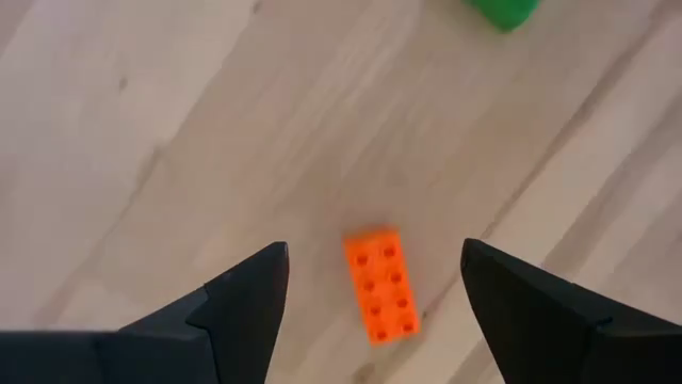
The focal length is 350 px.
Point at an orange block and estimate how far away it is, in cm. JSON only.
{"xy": [383, 287], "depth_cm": 19.6}
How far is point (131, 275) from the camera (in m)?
0.201
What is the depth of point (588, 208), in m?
0.224
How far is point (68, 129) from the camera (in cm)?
18.4
